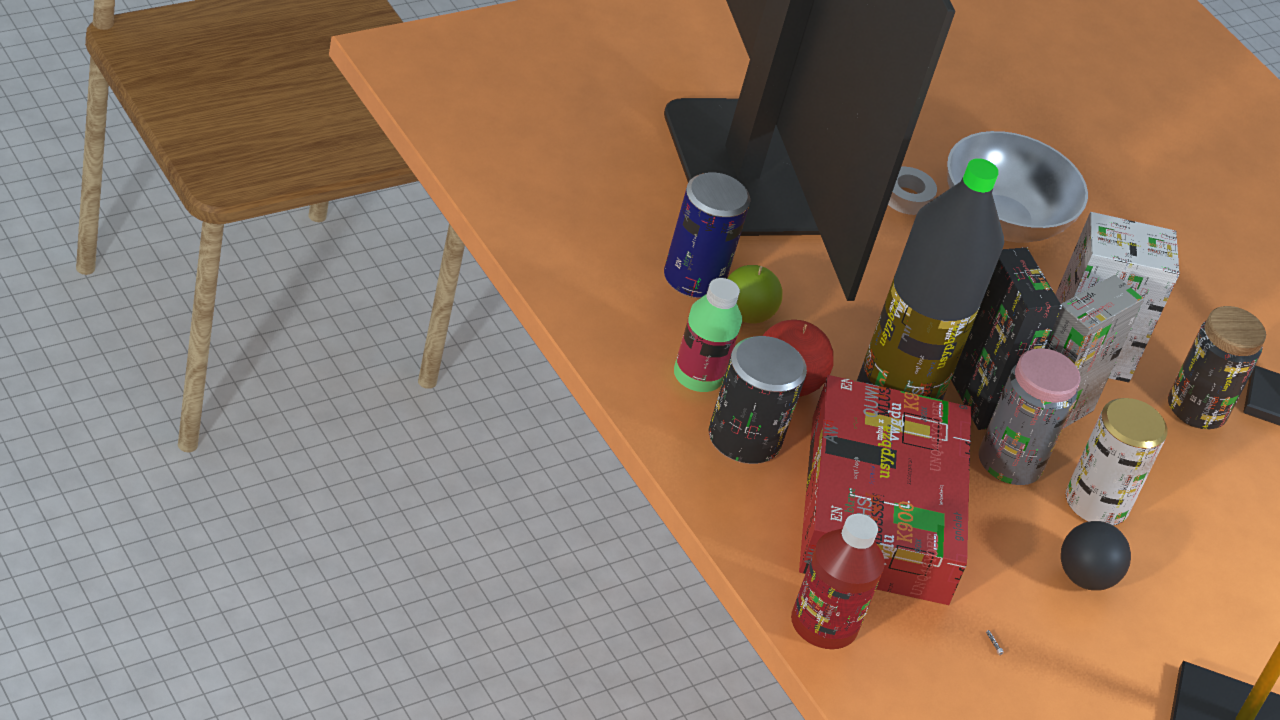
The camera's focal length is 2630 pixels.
What's the 3D distance the bottle at (x=709, y=337) to the bowl at (x=1024, y=183)? A rough figure will do.

It's about 0.5 meters.

Find the depth of the can at (x=706, y=233). A rough figure will do.

About 2.7 meters from the camera.

What's the spatial distance between the can at (x=706, y=233) and the spot at (x=1038, y=610)? A rough figure will do.

That's roughly 0.5 meters.

How much more distant from the viewpoint is the spot at (x=368, y=195) than the spot at (x=983, y=466)? A rough figure will do.

Roughly 1.5 meters.

distance camera the bottle at (x=709, y=337)
A rough figure will do.

Somewhere near 2.6 meters.

Who is nearer to the camera, the bowl at (x=1024, y=183) or the spot at (x=739, y=351)?

Pretty sure it's the spot at (x=739, y=351).

